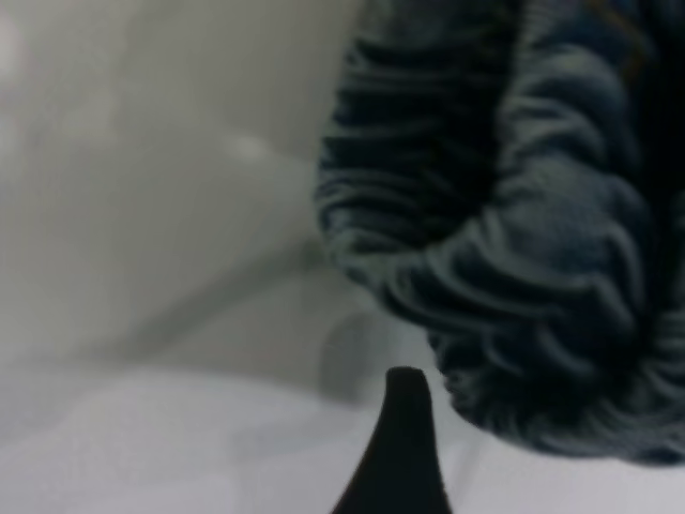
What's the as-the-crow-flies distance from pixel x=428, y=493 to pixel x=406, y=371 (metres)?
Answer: Approx. 0.039 metres.
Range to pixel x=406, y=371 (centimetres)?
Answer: Approx. 12.3 centimetres.
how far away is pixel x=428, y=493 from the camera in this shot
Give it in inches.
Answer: Approx. 3.3 inches.
